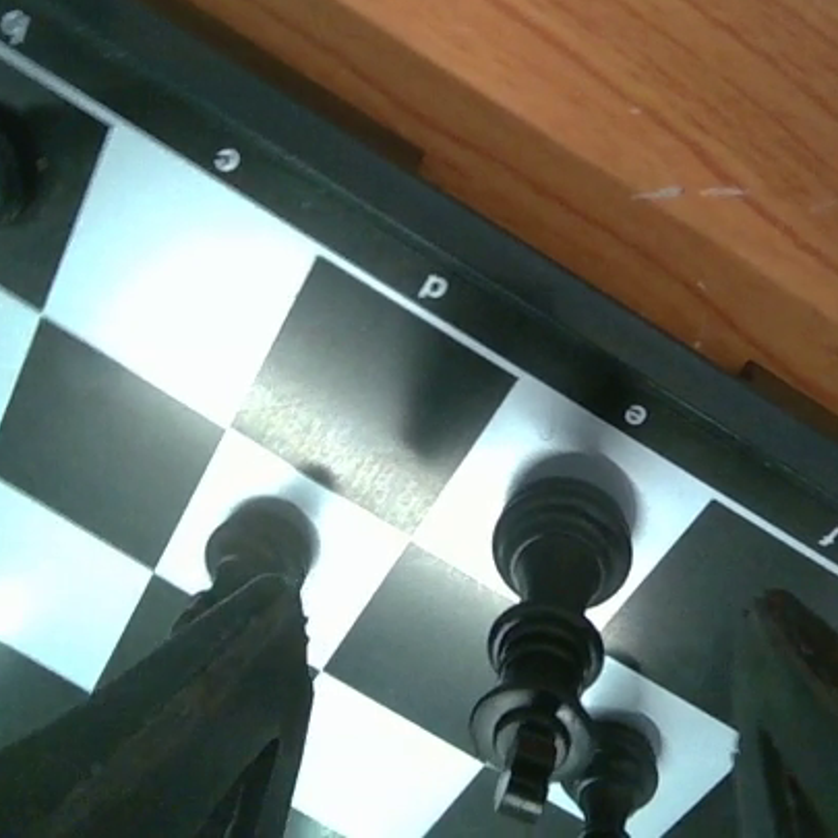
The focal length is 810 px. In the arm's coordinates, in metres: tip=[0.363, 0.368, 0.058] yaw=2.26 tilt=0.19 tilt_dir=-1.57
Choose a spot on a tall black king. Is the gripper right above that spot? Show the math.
Tall black king: at (561, 621)
Going straight down, the gripper lands at: (529, 627)
Offset right in the picture ~ 0.004 m
Offset up in the picture ~ 0.002 m
Picture right, in the arm's axes = (cos(yaw), sin(yaw)) = (cos(2.26), sin(2.26)) = (-0.636, 0.772)
Picture up, in the arm's axes = (-sin(yaw), cos(yaw)) = (-0.772, -0.636)
Move = offset right * picture right + offset up * picture up = 0.004 * (-0.636, 0.772) + 0.002 * (-0.772, -0.636) = (-0.004, 0.002) m
New position = tip + move = (0.363, 0.368) + (-0.004, 0.002) = (0.359, 0.370) m
Length of the move = sqrt((-0.004)**2 + 0.002**2) = 0.004 m
Lined up (within 0.02 m)? 0.004 < 0.02, so yes
